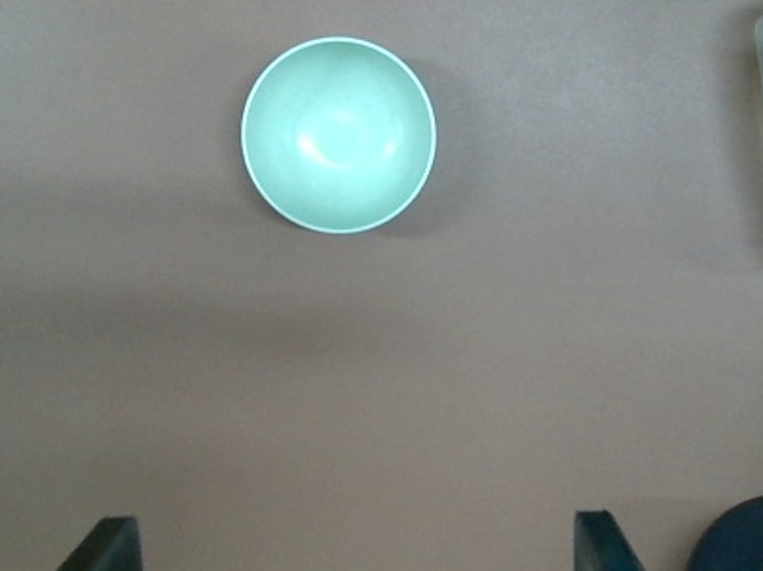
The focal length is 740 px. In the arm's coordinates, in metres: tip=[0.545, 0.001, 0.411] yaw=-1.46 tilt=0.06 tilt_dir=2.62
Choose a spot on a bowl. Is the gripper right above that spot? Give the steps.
Bowl: at (338, 133)
Spot straight below the gripper: (407, 245)
Gap right in the picture ~ -0.051 m
Gap up in the picture ~ 0.087 m
Picture right, in the arm's axes = (cos(yaw), sin(yaw)) = (cos(-1.46), sin(-1.46)) = (0.111, -0.994)
Picture up, in the arm's axes = (-sin(yaw), cos(yaw)) = (0.994, 0.111)
Move = gap right * picture right + gap up * picture up = -0.051 * (0.111, -0.994) + 0.087 * (0.994, 0.111) = (0.081, 0.060) m
New position = tip + move = (0.545, 0.001) + (0.081, 0.060) = (0.626, 0.061) m
Length of the move = sqrt(0.081**2 + 0.060**2) = 0.101 m
Lined up (within 0.02 m)? 0.101 >= 0.02, so no
